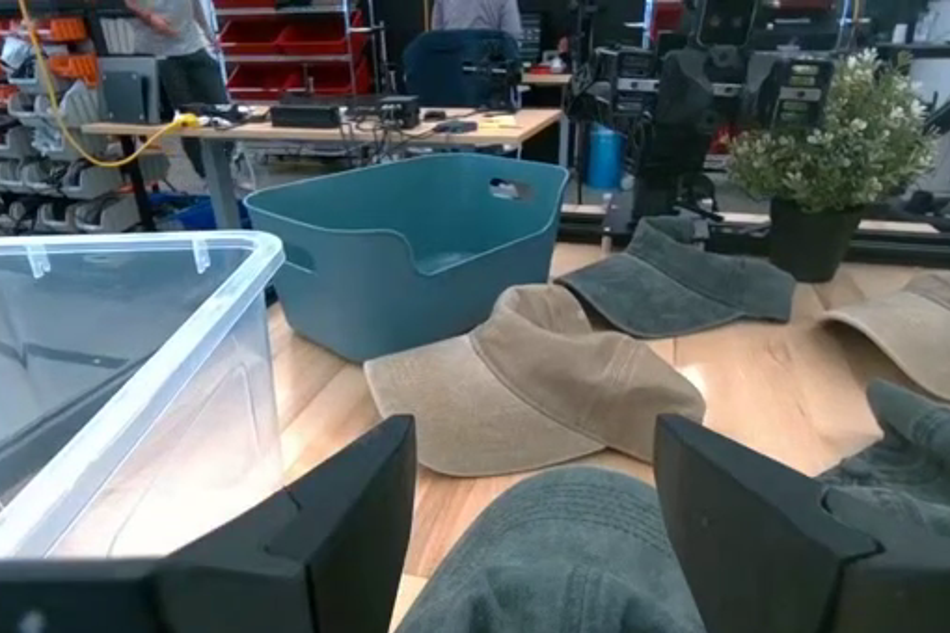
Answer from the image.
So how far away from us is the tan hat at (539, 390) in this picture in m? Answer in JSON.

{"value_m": 0.374}

